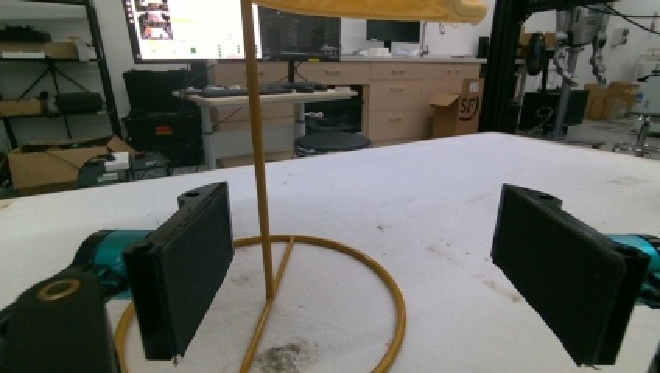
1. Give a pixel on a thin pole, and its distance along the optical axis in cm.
257,146, 17.8 cm
